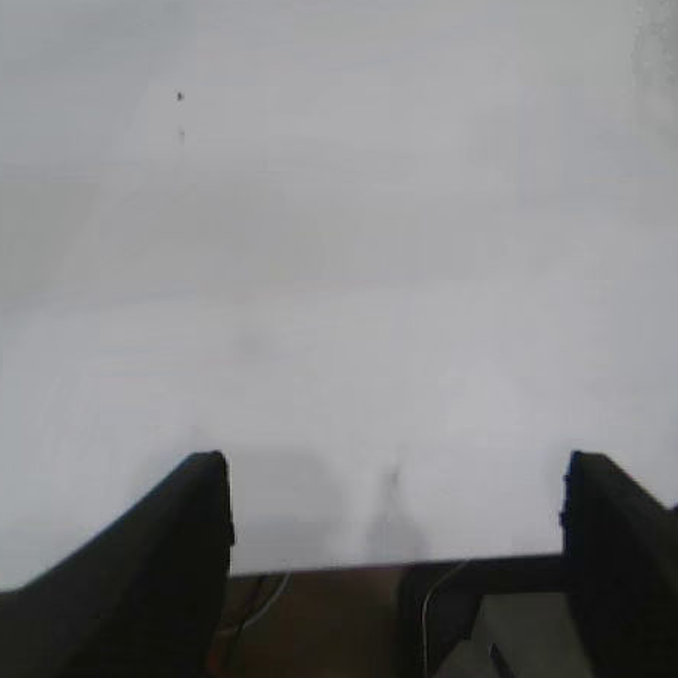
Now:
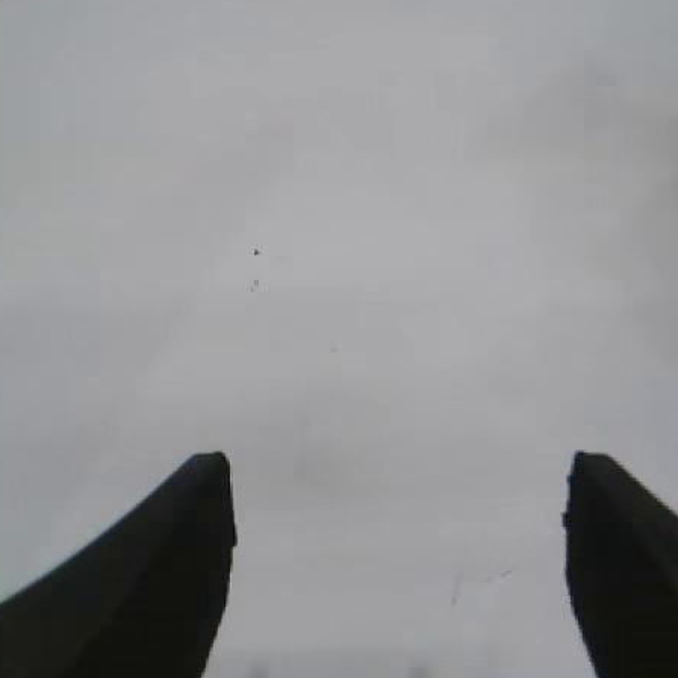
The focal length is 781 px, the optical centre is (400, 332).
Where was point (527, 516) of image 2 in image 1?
[472, 410]
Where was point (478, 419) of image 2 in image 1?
[428, 306]
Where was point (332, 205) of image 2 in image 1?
[270, 36]
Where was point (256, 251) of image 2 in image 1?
[179, 95]
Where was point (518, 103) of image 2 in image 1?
out of view
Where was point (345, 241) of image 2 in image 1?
[286, 86]
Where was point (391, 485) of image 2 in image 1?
[335, 375]
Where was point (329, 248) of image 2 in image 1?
[267, 95]
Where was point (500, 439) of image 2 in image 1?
[449, 329]
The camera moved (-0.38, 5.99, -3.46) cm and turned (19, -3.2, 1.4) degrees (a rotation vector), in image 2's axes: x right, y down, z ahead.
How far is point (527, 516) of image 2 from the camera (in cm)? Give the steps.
Same point in image 1: (472, 410)
Lens distortion: small
Without the rotation = (472, 410) rotated by (-19, 3.2, -1.4) degrees = (531, 690)
Disparity in y = 690 - 516 = 174 px
Pixels from centre = 690 - 332 = 358 px
Depth = (focal length * move down - pixels from centre * move ahead) / disparity = (781 * 5.99 - 358 * (-3.46)) / 174 = (4678.19 - (-1238.68)) / 174 = 5916.87 / 174 = 34.0 cm
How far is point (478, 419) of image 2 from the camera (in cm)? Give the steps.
Same point in image 1: (428, 306)
Lens distortion: small
Without the rotation = (428, 306) rotated by (-19, 3.2, -1.4) degrees = (477, 571)
Disparity in y = 571 - 419 = 152 px
Pixels from centre = 571 - 332 = 239 px
Depth = (focal length * move down - pixels from centre * move ahead) / disparity = (781 * 5.99 - 239 * (-3.46)) / 152 = (4678.19 - (-826.94)) / 152 = 5505.13 / 152 = 36.2 cm
